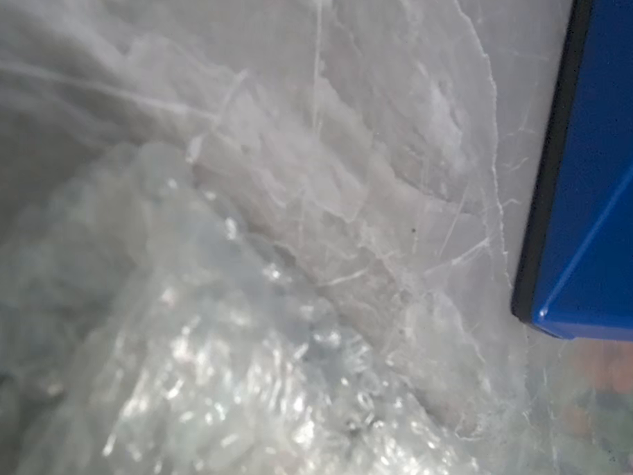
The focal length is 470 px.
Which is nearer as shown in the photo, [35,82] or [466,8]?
[35,82]

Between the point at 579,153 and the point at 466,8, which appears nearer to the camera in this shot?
the point at 466,8

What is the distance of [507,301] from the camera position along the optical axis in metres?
0.21

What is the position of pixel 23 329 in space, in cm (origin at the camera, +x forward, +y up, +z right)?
(6.3, -1.3, -4.5)

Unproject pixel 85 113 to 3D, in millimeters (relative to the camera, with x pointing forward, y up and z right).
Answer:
(73, 19, -38)

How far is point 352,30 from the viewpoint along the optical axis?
124mm

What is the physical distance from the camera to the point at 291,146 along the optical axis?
0.11m

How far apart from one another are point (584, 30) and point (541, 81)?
3.8cm

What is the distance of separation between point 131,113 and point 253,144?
28mm

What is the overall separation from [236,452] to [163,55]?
0.241ft

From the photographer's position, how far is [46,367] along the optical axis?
0.213 ft

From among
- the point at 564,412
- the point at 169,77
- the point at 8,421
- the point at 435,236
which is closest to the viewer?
the point at 8,421

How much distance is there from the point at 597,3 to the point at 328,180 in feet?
0.60

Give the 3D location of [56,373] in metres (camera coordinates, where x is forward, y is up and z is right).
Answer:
(0.066, -0.020, -0.041)

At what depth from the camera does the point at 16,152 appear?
6.5 centimetres

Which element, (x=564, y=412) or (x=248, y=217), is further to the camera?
(x=564, y=412)

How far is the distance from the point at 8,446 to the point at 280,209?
6.9 centimetres

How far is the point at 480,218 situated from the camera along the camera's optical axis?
0.609ft

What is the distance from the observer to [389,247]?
0.14 m

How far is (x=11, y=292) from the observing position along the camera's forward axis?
6.2 centimetres

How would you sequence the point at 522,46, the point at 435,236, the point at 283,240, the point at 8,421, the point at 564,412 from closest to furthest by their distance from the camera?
the point at 8,421 → the point at 283,240 → the point at 435,236 → the point at 522,46 → the point at 564,412

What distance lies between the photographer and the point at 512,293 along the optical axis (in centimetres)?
21.3

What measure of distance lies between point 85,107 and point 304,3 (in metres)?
0.06
